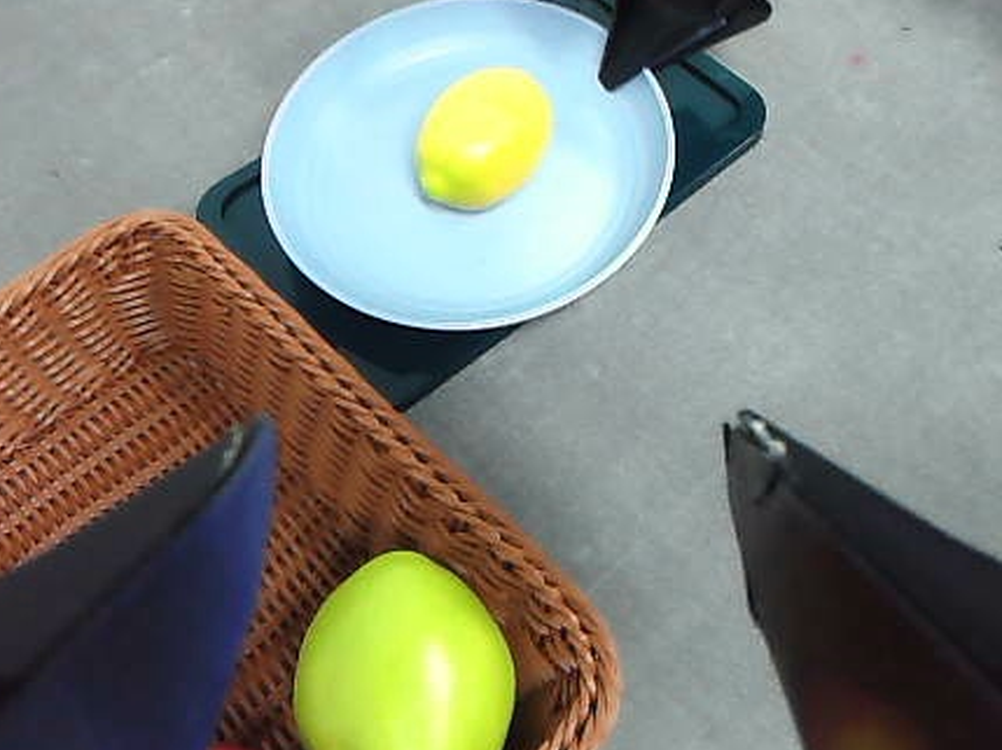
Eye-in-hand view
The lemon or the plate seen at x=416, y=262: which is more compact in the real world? the lemon
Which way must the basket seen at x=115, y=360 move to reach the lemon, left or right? right
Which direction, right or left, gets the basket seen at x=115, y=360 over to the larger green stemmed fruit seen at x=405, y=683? right
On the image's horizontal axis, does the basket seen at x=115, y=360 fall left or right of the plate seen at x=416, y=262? left
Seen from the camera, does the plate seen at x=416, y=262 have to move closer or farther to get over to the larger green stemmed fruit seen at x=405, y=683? closer
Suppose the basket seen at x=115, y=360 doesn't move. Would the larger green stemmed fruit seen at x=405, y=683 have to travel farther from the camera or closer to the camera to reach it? farther
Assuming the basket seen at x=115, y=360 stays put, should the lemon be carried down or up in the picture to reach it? down
